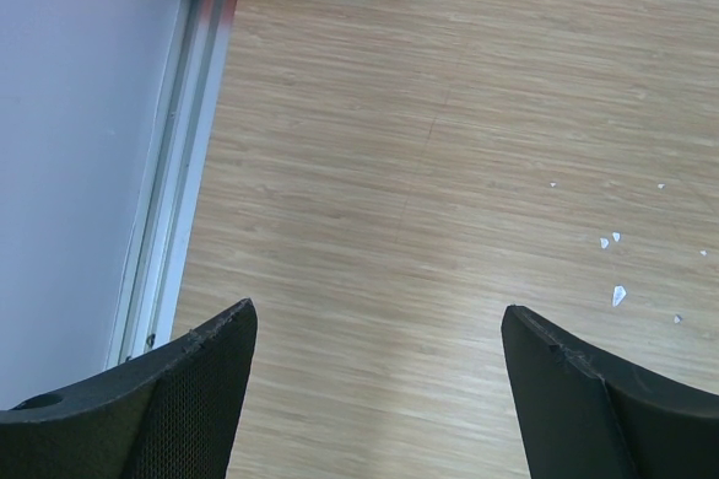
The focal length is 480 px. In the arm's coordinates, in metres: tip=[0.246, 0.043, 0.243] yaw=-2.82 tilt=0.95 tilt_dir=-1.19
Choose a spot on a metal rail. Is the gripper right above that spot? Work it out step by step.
Metal rail: at (172, 203)
Spot straight below the gripper: (412, 298)
Error right in the picture ≈ -0.211 m
Error up in the picture ≈ 0.083 m
Picture right, in the arm's axes = (cos(yaw), sin(yaw)) = (cos(-2.82), sin(-2.82)) = (-0.949, -0.316)
Picture up, in the arm's axes = (-sin(yaw), cos(yaw)) = (0.316, -0.949)
Move = error right * picture right + error up * picture up = -0.211 * (-0.949, -0.316) + 0.083 * (0.316, -0.949) = (0.226, -0.012) m
New position = tip + move = (0.246, 0.043) + (0.226, -0.012) = (0.472, 0.031) m
Distance to move = sqrt(0.226^2 + (-0.012)^2) = 0.226 m
Lined up (within 0.02 m)? 0.226 >= 0.02, so no
